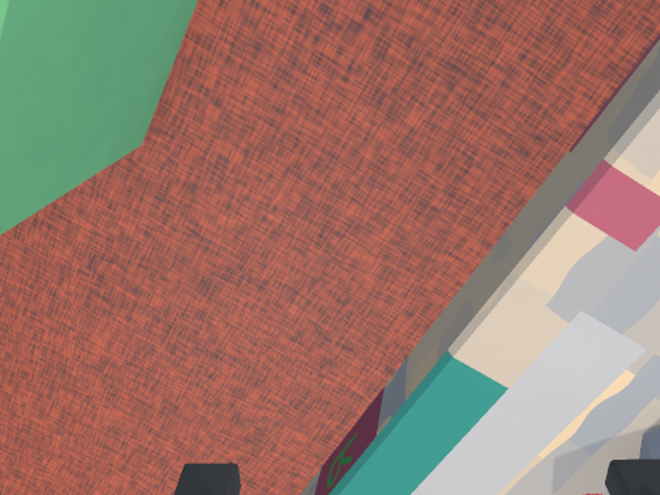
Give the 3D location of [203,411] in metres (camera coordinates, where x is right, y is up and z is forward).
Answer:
(-0.218, -0.284, 1.080)

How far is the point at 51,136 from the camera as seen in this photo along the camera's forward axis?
1.979ft

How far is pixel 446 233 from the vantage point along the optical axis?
33.56 inches

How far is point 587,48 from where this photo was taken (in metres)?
0.72

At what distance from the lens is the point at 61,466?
1.21 meters

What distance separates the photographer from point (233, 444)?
1103mm

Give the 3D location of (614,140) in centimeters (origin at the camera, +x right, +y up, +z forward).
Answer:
(6.8, 2.6, 14.6)

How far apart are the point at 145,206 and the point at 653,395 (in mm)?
840

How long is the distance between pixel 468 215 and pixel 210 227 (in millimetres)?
372

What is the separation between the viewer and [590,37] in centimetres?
71.3

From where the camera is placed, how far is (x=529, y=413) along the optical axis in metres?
0.18

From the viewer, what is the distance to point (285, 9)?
0.77 m

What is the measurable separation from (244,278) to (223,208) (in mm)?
115

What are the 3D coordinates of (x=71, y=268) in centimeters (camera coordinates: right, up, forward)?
(-40.5, -3.4, 99.6)

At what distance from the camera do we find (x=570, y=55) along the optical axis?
726 mm
